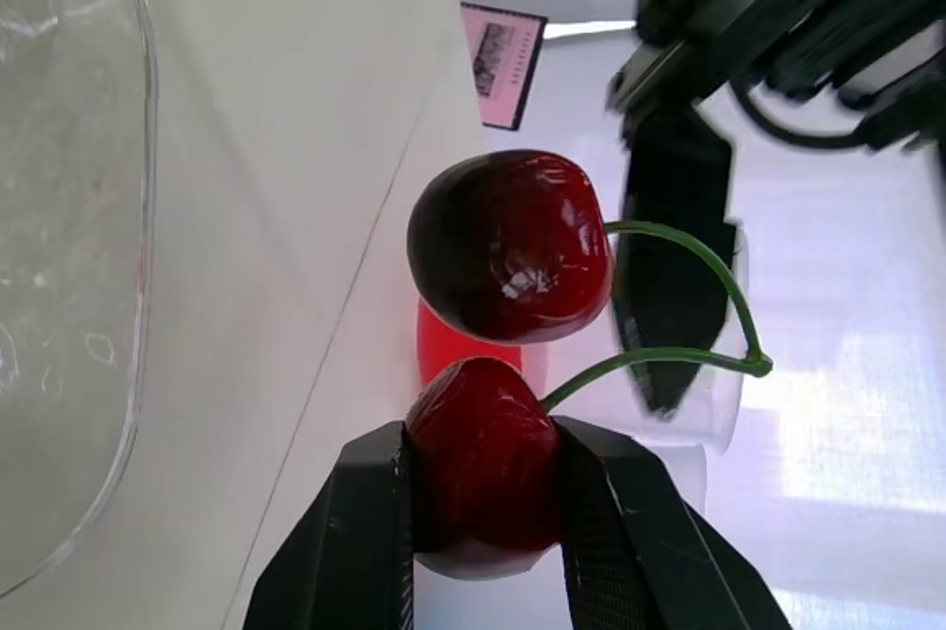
What's the minimum gripper opening that fits around the red cherry near [507, 238]? Answer in inches. Round it. Answer in JSON. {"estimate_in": 1}
So how far away from us is the red cherry near [507, 238] in this picture? Answer in inches. Round it. Answer in JSON. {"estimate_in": 4}
